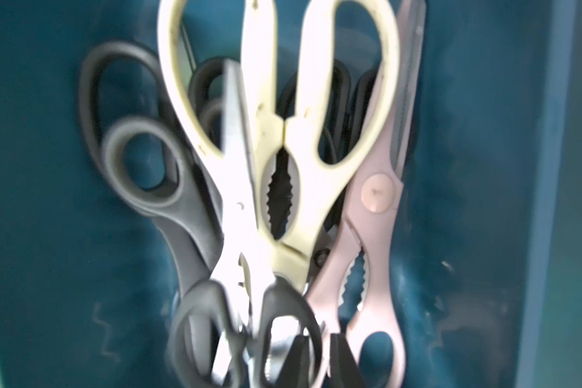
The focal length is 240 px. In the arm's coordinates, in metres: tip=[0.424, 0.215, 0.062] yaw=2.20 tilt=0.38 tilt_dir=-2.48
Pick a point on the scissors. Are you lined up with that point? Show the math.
Scissors: at (312, 189)
Spot straight below the gripper: (318, 355)
Error right in the image ≈ -0.003 m
Error up in the image ≈ 0.060 m
Image right, in the arm's axes = (cos(yaw), sin(yaw)) = (cos(2.20), sin(2.20)) = (-0.589, 0.808)
Image up, in the arm's axes = (-sin(yaw), cos(yaw)) = (-0.808, -0.589)
Move = error right × image right + error up × image up = -0.003 × (-0.589, 0.808) + 0.060 × (-0.808, -0.589) = (-0.047, -0.038) m
Goal = tip + move = (0.424, 0.215) + (-0.047, -0.038) = (0.377, 0.177) m
Length of the move = √((-0.047)² + (-0.038)²) = 0.060 m
Lined up (within 0.02 m)? 0.060 ≥ 0.02, so no
